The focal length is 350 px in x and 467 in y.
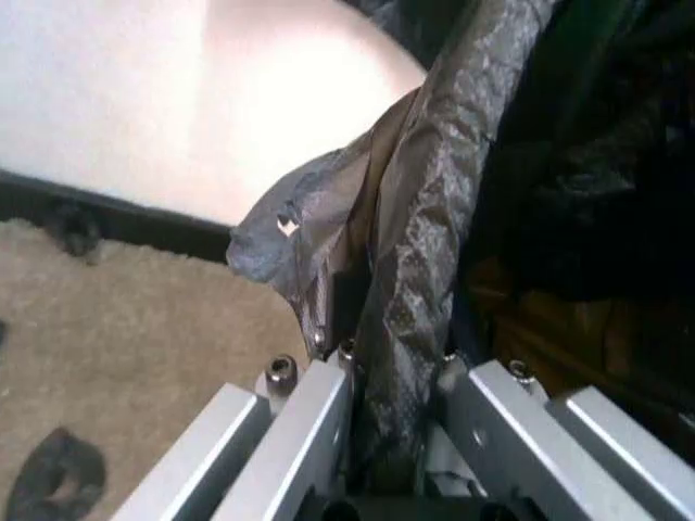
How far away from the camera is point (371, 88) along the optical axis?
0.38m

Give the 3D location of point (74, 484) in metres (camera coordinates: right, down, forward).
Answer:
(-0.237, 0.146, 0.307)

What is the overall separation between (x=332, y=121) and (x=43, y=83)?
0.27 meters

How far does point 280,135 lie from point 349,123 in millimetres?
78

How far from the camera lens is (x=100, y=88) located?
0.32 meters

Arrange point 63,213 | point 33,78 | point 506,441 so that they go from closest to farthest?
1. point 506,441
2. point 33,78
3. point 63,213

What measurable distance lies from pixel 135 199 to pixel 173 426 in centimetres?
19.8

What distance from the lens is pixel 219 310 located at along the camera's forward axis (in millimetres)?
460

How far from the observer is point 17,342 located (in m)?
0.34

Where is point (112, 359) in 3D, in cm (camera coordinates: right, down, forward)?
(-24.5, 7.7, 37.0)

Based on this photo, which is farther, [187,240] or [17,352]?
[187,240]

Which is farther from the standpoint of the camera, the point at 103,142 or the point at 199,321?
the point at 199,321

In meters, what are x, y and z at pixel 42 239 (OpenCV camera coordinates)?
(-0.337, -0.020, 0.391)

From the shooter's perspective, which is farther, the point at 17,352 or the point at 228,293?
the point at 228,293

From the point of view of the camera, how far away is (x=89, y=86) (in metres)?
0.32

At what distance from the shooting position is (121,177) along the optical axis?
0.39 meters

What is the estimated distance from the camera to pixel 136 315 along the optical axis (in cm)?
40.3

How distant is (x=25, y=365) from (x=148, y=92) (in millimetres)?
225

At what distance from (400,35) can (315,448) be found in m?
0.34

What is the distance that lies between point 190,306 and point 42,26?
0.815 feet

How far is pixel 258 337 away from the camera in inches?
18.61

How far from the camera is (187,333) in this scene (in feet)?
1.39

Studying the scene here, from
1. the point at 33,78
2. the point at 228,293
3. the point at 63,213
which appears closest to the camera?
the point at 33,78
